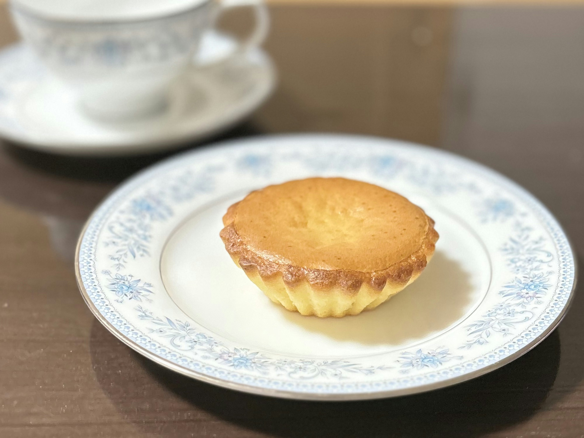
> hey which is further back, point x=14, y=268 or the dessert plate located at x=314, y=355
Of the two, point x=14, y=268 and the dessert plate located at x=314, y=355, the farther is point x=14, y=268.
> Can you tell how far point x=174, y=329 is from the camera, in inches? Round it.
Measured from the camera, point x=174, y=329 is 12 in away.
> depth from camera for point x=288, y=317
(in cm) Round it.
The z-distance from the camera to point x=288, y=317 is 33 cm.
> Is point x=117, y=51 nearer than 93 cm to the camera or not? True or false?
True
